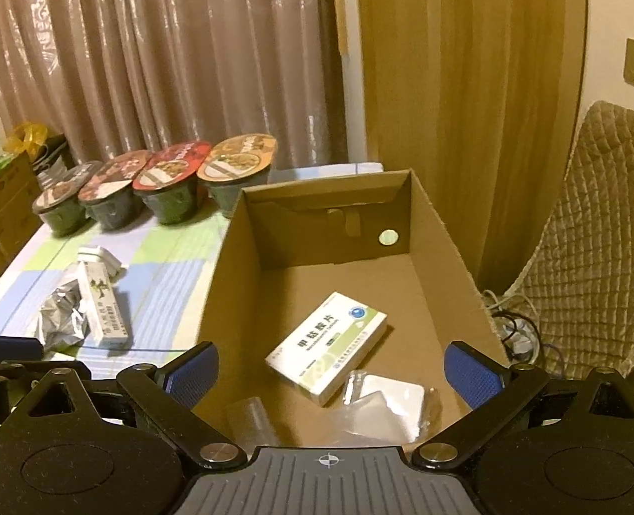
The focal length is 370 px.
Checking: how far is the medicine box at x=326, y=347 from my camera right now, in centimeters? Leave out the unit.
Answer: 37.3
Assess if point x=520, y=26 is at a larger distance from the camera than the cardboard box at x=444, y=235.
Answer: yes
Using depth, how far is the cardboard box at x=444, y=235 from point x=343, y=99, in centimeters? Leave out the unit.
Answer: 128.9
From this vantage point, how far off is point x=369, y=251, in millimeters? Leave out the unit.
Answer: 502
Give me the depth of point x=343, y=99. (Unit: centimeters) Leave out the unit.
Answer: 145.7
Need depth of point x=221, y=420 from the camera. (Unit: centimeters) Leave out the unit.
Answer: 27.8
